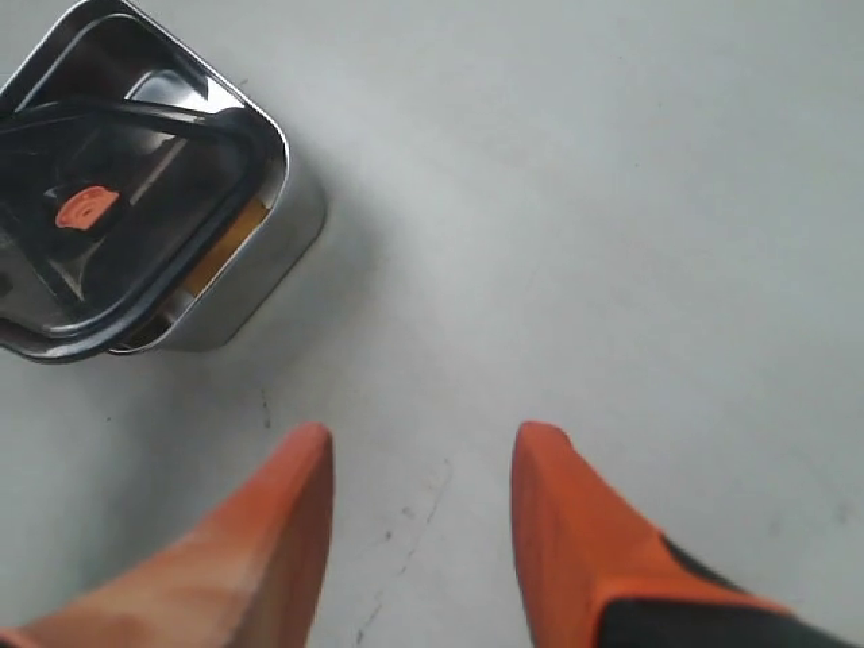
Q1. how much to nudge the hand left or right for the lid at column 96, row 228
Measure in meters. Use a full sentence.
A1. Seen from the wrist camera, the lid at column 96, row 228 is offset from the fingertips by 0.170 m to the left.

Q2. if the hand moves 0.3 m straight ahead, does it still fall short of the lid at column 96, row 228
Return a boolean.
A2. False

